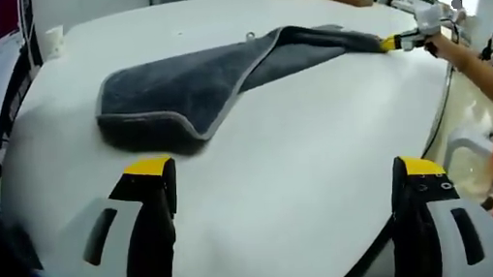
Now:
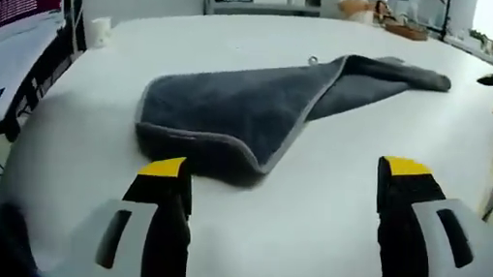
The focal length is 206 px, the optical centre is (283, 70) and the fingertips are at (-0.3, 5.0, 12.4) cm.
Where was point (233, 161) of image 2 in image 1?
[176, 132]
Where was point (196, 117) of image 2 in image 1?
[144, 102]
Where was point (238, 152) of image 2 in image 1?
[179, 125]
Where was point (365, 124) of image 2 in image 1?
[302, 89]
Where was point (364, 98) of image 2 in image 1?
[298, 65]
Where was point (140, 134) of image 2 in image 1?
[102, 125]
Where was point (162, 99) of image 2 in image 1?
[116, 92]
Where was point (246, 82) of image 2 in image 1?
[186, 65]
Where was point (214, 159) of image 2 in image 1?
[161, 134]
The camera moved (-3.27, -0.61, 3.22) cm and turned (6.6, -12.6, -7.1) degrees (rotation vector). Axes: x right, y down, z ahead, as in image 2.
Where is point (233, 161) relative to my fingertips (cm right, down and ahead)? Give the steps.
Same point in image 1: (176, 132)
Lens distortion: too large to triangulate
Depth ≈ 18.6 cm
Right of the camera ≈ -4.9 cm
Down from the camera ≈ 9.0 cm
From the fingertips = (right, down, depth) − fingertips = (-4.9, 9.0, 18.6) − (-0.3, 5.0, 12.4) = (-4.6, 4.0, 6.2) cm
Between the fingers? no
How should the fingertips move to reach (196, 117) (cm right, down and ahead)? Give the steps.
Same point in image 1: (144, 102)
Lens distortion: too large to triangulate
Depth ≈ 23.9 cm
Right of the camera ≈ -11.0 cm
Down from the camera ≈ 5.9 cm
From the fingertips = (right, down, depth) − fingertips = (-11.0, 5.9, 23.9) − (-0.3, 5.0, 12.4) = (-10.7, 0.9, 11.5) cm
Between the fingers? no
